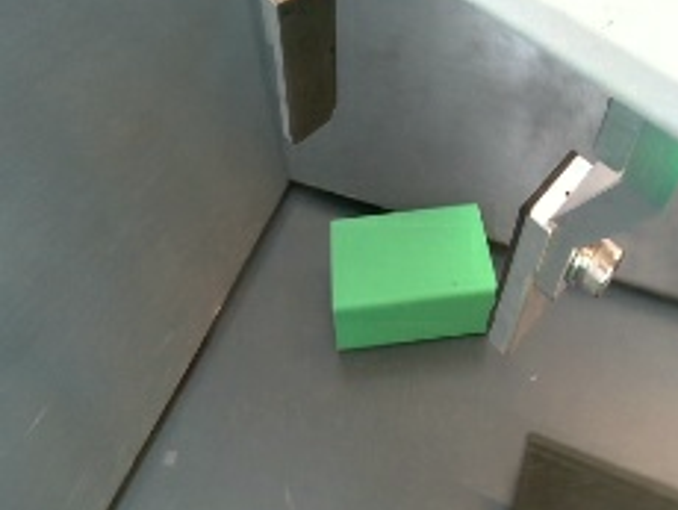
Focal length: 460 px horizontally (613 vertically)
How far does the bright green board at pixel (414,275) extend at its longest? 9.8 cm
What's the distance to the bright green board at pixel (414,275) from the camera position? 28.6 cm
